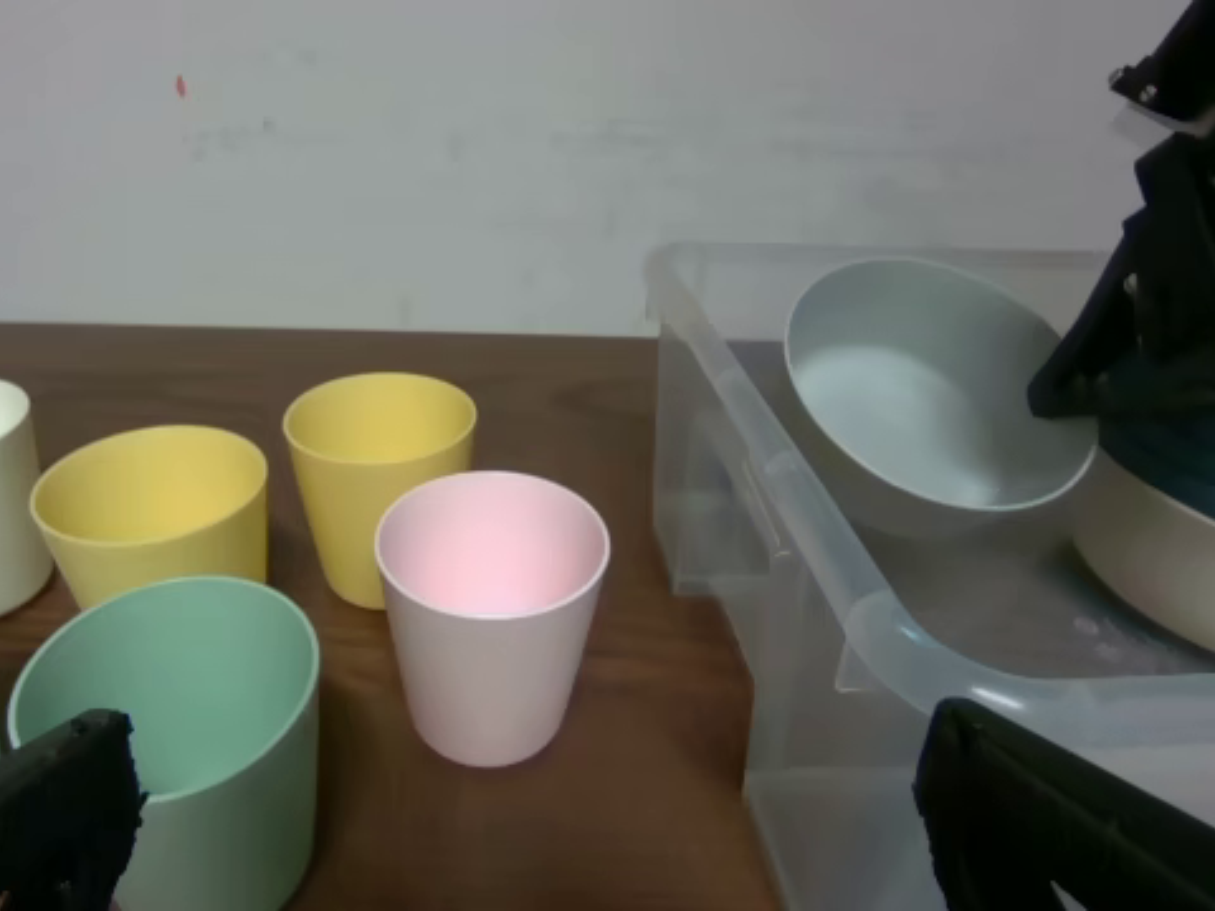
Looking at the mint cup at 193,656 and the pink cup at 492,535, the one further back is the pink cup.
The breadth of the pink cup at 492,535 is about 2.6 inches.
